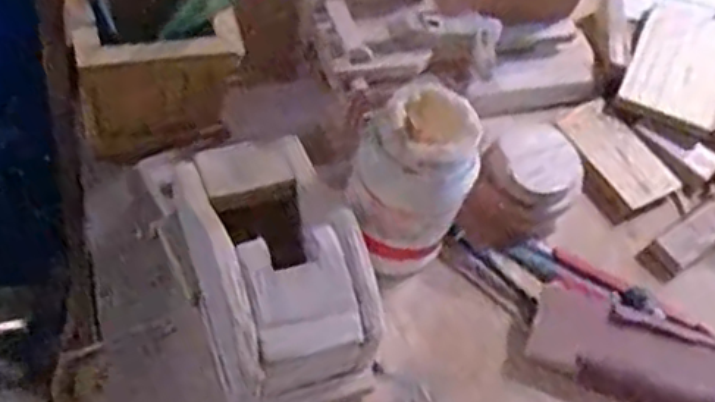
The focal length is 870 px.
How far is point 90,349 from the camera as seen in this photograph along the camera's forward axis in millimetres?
1007

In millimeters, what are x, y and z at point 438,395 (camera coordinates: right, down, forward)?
(53, 129, 589)

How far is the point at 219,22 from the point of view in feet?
1.846

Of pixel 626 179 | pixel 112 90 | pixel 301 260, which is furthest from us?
pixel 626 179

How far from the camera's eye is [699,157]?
0.721 meters

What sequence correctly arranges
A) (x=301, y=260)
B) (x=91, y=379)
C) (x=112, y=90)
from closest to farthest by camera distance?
(x=301, y=260) < (x=112, y=90) < (x=91, y=379)

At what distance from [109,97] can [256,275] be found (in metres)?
0.182

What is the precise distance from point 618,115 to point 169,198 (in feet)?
1.225

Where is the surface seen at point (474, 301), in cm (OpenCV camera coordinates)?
(8.2, 7.0, 62.2)

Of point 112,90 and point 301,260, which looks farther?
point 112,90

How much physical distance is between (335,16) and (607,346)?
11.62 inches

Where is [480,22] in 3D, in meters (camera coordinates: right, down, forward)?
(0.090, -0.130, 0.637)

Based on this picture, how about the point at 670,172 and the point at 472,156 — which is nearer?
the point at 472,156

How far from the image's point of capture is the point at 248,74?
2.328 feet

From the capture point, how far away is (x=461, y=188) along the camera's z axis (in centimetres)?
56.0

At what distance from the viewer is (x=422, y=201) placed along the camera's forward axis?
0.555 metres

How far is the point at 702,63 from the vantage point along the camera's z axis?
0.759 meters

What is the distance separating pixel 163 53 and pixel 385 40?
15.6cm

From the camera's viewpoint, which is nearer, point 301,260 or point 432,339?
point 301,260

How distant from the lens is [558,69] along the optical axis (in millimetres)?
741

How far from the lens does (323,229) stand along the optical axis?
1.741 feet

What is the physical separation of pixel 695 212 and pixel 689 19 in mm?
202

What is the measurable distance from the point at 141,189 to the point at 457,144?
23.3cm
